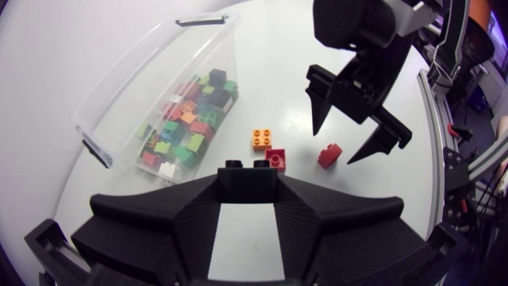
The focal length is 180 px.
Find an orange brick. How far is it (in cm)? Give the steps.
Position in the image: (262, 134)
Endpoints: (261, 129), (261, 149)
Span in the image = 149 - 129 = 20 px
Real span ≈ 3.4 cm
Distance = focal length * real span / span in the image = 180 * 3.4 / 20 = 30.6 cm
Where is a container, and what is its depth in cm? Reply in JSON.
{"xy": [152, 112], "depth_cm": 15.5}
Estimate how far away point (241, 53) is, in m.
0.477
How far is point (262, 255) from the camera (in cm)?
21.5
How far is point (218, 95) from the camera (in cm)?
30.0
